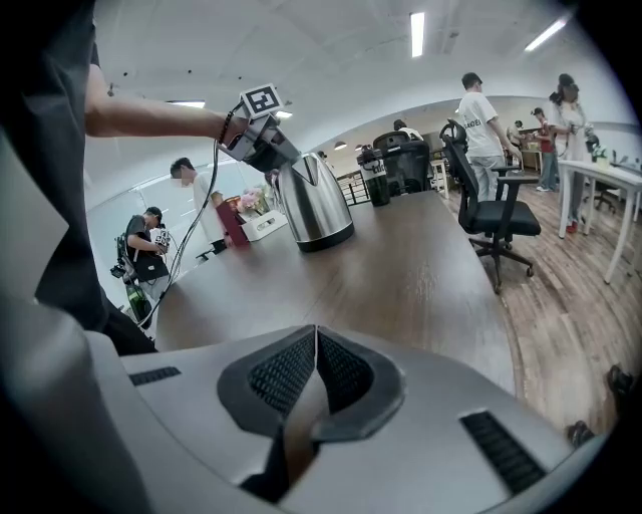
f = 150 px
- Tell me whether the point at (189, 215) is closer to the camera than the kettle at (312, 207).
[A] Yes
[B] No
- B
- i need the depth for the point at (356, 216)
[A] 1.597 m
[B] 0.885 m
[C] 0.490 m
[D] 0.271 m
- C
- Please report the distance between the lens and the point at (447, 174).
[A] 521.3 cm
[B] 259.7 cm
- B
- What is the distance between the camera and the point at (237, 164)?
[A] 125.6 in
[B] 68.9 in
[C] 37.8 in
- A
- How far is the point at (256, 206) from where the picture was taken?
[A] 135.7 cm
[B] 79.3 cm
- B
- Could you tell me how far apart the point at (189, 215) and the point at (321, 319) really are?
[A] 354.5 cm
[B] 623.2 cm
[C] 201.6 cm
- A
